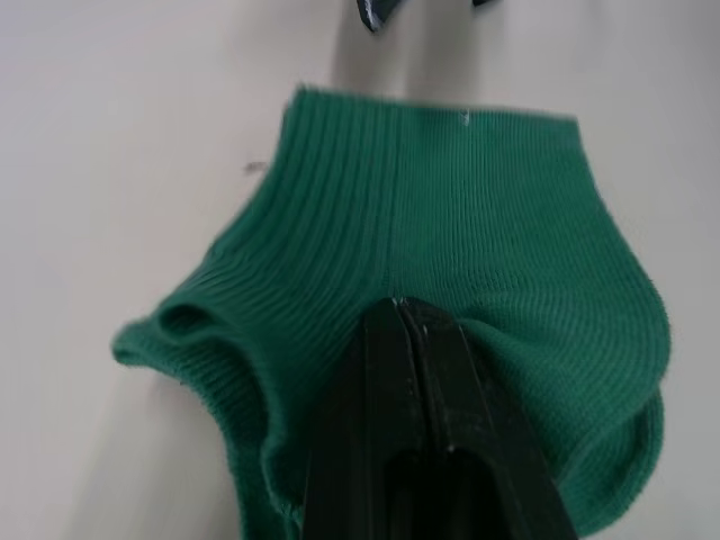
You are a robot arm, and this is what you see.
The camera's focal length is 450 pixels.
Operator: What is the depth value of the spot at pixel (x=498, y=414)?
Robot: around 6.1 cm
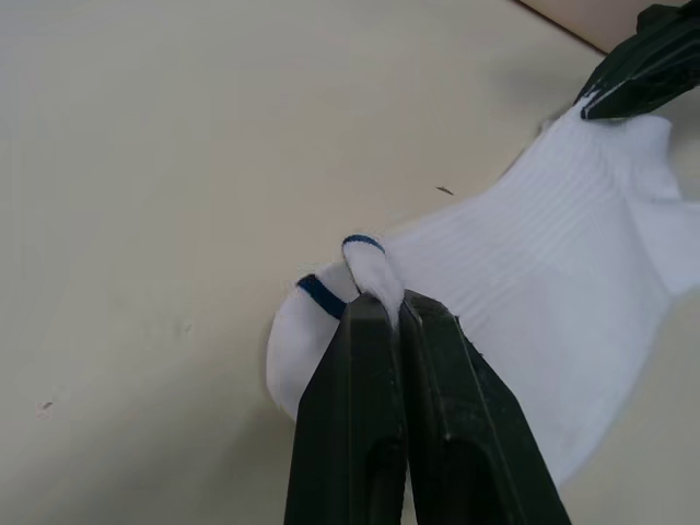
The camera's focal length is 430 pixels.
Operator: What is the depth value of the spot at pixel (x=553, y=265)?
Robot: around 14.9 cm
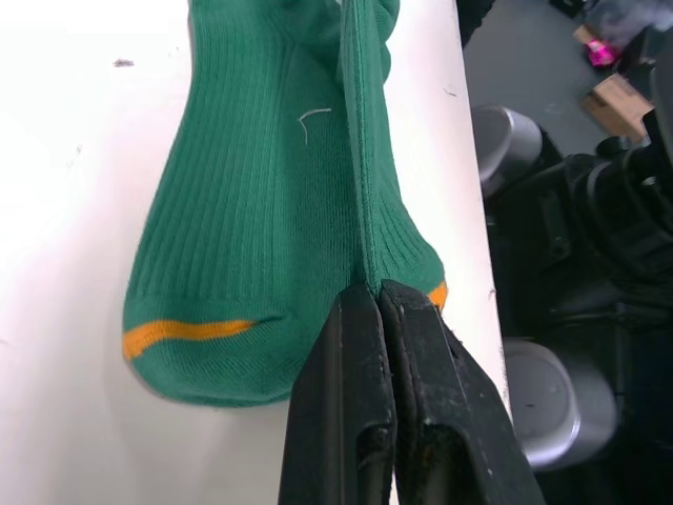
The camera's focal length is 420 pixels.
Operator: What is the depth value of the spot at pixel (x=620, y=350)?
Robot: around 28.7 cm
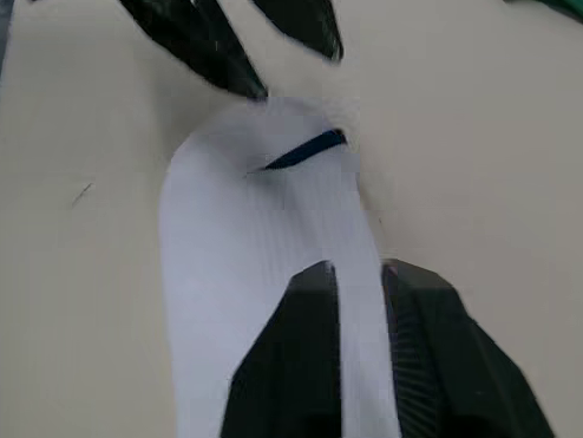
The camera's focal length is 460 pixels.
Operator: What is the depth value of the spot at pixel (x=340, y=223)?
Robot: around 18.5 cm
